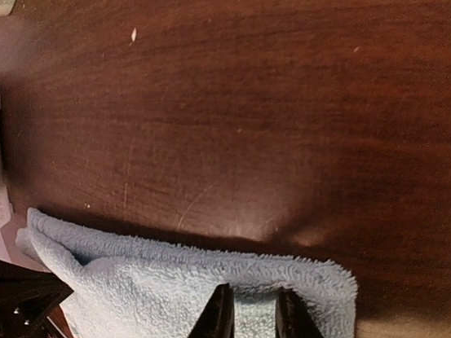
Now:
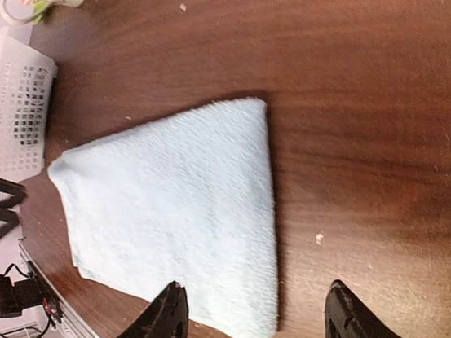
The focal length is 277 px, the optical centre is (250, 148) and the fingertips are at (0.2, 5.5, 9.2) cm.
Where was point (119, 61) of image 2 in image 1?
[59, 114]
